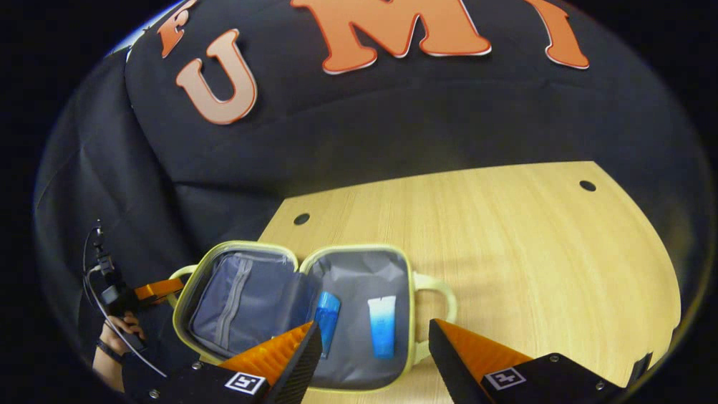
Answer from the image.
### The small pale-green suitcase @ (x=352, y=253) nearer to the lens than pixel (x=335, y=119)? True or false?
true

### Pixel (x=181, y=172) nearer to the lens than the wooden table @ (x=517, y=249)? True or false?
false

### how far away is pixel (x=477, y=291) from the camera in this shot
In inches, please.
13.0 inches

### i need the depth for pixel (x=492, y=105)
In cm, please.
44.7 centimeters

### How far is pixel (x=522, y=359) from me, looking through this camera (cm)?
6.6 centimeters

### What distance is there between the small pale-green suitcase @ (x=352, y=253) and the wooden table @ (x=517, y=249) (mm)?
332 millimeters

